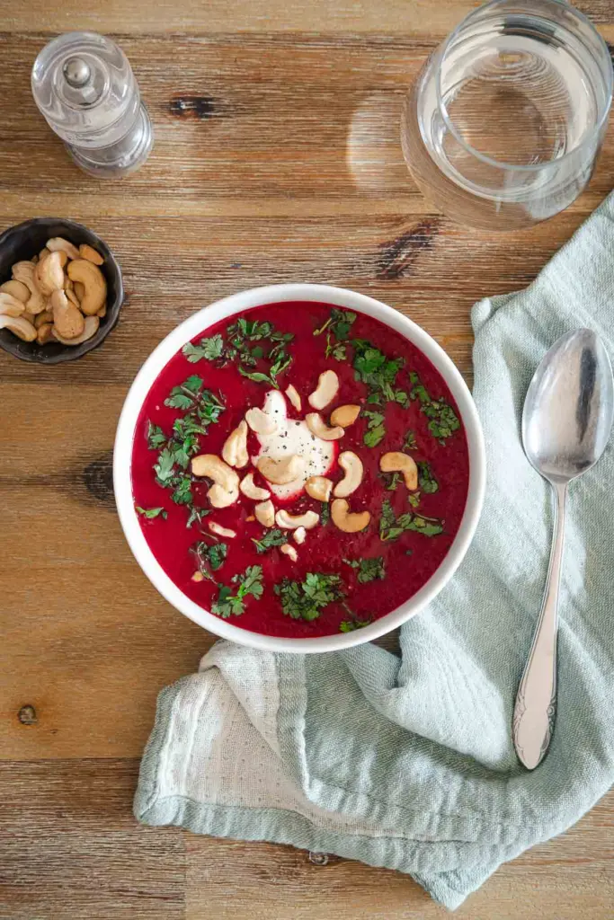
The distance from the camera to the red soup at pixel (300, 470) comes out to 55.0 cm.
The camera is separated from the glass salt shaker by 52.8 cm.
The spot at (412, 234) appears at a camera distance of 57.4 cm.
